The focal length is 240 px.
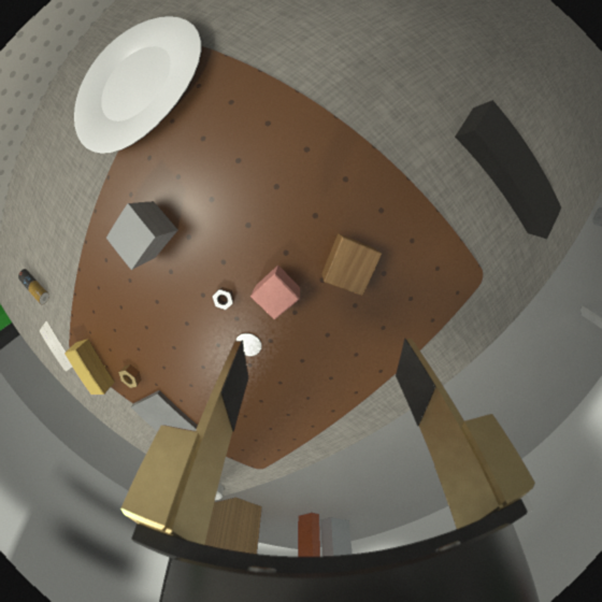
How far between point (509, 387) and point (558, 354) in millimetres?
657

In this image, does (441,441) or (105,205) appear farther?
(105,205)

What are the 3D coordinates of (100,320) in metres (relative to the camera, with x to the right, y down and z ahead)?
(-0.242, 0.024, 0.223)

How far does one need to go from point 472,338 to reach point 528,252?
12.5 centimetres

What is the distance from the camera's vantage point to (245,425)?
0.917 ft

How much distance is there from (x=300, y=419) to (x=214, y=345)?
13.9 cm

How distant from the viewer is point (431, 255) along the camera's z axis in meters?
0.193

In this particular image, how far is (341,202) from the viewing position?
178 mm

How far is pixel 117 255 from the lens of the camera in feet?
0.632

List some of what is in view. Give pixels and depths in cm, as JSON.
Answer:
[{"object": "nut", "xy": [220, 301], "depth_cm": 20.8}, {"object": "cube", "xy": [276, 292], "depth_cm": 18.0}, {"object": "plate", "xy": [143, 91], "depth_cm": 12.7}, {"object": "coin", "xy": [251, 343], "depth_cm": 22.6}, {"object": "block", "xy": [350, 264], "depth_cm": 17.4}]

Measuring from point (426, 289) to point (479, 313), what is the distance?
87 mm

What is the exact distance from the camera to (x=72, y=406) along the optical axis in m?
1.469

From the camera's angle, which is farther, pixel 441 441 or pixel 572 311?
pixel 572 311

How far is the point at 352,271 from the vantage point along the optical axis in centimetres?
17.6

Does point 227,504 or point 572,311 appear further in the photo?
point 227,504

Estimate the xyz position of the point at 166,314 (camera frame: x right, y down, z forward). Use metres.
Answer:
(-0.135, 0.013, 0.218)

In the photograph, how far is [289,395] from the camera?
0.838 ft

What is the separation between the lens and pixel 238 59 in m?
0.128
